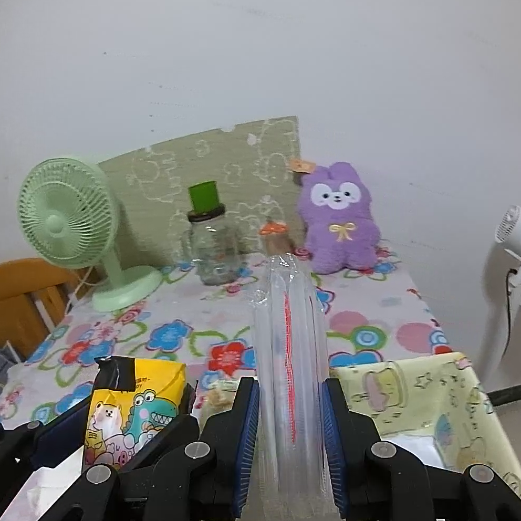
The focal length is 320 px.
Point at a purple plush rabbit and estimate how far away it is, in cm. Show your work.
Position in the image: (342, 232)
Opposite edges: (305, 225), (370, 211)
Span in pixels = sqrt((370 - 305)**2 + (225 - 211)**2) = 66 px
Physical span ~ 12.0 cm
Distance from the camera = focal length * physical span / span in pixels = 320 * 12.0 / 66 = 58.2 cm
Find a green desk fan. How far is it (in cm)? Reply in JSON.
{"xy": [68, 211], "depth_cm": 42.9}
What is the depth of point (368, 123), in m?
0.562
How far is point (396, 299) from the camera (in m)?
0.470
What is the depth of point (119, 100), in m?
0.522
